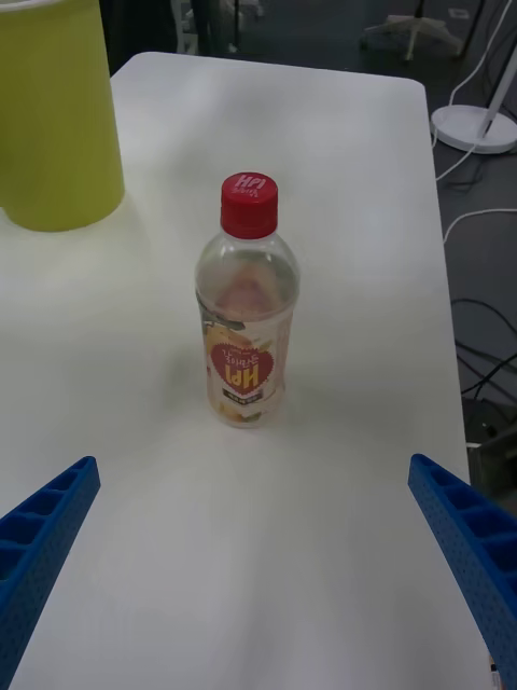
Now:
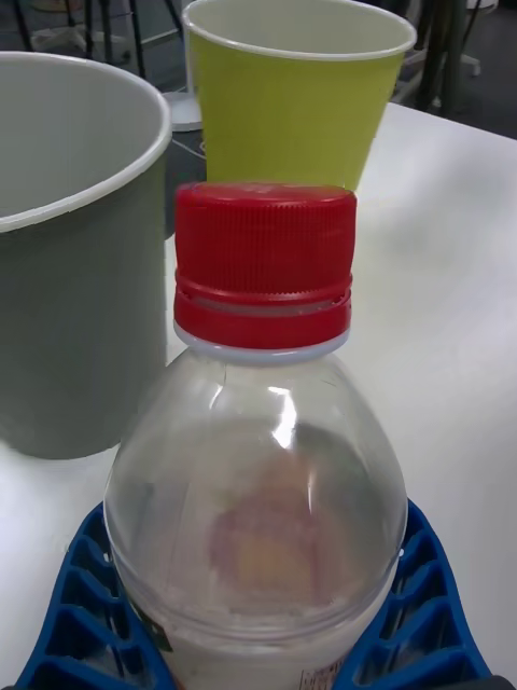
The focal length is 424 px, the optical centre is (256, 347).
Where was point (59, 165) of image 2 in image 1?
out of view
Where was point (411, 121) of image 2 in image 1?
[179, 65]
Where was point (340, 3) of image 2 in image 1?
out of view
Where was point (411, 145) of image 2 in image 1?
[182, 87]
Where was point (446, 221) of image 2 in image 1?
[221, 146]
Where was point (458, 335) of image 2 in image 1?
hidden
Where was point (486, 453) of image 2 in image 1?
hidden
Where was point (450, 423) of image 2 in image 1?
hidden
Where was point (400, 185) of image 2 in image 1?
[176, 126]
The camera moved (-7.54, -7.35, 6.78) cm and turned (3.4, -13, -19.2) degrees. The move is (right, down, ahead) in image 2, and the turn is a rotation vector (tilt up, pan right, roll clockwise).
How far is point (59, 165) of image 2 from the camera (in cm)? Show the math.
Match in image 1: out of view, so can't triangulate
Estimated depth ~ 32.6 cm
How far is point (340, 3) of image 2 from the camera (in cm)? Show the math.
Match in image 1: out of view, so can't triangulate
Estimated depth ~ 43.0 cm
